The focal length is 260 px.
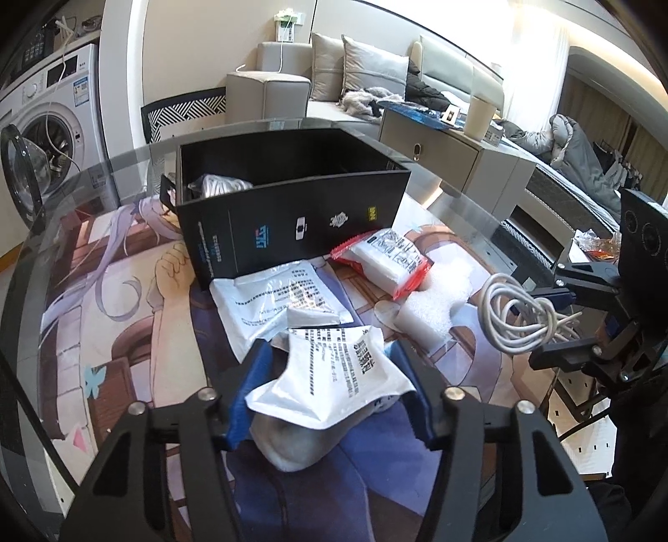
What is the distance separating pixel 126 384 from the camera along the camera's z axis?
0.373 ft

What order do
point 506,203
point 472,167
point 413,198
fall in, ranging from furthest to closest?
point 506,203 → point 472,167 → point 413,198

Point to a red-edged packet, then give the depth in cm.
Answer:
(384, 263), 18.6 cm

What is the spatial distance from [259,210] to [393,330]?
0.122 m

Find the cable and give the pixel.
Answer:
(518,317)

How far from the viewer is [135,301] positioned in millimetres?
154

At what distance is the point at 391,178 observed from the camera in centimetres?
18.8

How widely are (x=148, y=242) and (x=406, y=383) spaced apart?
242 mm

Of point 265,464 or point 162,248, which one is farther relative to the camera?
point 162,248

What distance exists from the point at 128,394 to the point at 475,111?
35.87 inches

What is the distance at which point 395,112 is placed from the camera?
29.69 inches

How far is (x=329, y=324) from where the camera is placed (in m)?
0.161

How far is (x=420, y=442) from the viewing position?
0.123 metres

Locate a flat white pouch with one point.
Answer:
(276, 300)

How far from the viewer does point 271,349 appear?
10.9 cm

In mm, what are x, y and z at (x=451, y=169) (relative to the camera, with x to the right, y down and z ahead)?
(369, -332, 680)

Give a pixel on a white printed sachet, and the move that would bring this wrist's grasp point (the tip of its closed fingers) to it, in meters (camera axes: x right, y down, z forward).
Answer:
(334, 382), offset (0.001, 0.009, -0.031)

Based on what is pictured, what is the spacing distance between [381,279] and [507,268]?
0.614 feet

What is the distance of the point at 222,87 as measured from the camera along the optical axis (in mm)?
1120

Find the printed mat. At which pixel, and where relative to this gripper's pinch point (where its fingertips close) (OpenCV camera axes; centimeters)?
[125,317], offset (-15.3, -0.5, 1.3)

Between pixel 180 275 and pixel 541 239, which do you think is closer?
pixel 180 275

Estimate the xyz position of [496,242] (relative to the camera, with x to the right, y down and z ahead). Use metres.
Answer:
(0.222, -0.047, 0.294)
